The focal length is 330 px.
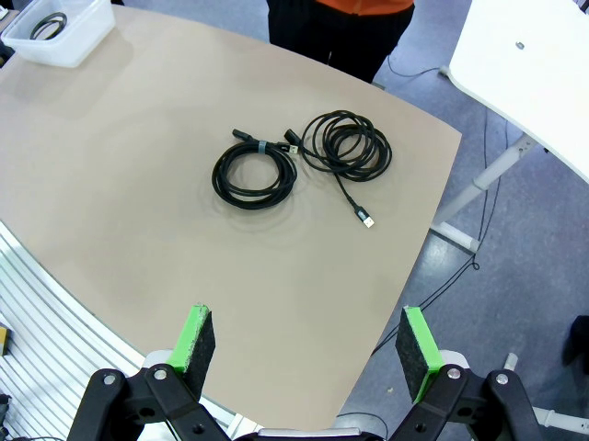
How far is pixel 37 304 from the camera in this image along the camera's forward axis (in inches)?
22.95

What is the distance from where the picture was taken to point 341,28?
718 millimetres

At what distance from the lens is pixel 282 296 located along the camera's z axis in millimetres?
469

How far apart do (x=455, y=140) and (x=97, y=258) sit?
2.161ft

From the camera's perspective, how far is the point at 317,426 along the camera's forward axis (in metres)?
0.412

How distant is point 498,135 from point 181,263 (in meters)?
1.846

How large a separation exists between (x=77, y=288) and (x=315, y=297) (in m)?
0.386

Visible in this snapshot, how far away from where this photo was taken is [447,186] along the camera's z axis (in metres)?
1.512

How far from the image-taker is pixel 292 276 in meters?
0.478

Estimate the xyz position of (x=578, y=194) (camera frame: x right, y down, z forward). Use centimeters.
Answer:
(175.9, -20.8, 152.7)

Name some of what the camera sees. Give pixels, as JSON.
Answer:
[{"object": "coiled cables", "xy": [345, 148]}]

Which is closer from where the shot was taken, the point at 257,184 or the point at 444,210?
the point at 257,184

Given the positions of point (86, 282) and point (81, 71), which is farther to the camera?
point (81, 71)

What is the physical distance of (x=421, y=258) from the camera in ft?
4.612

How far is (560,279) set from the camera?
4.501 ft

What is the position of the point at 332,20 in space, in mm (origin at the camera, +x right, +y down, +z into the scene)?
(91, -505, 701)

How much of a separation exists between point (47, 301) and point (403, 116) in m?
0.837

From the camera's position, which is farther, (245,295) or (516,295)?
(516,295)
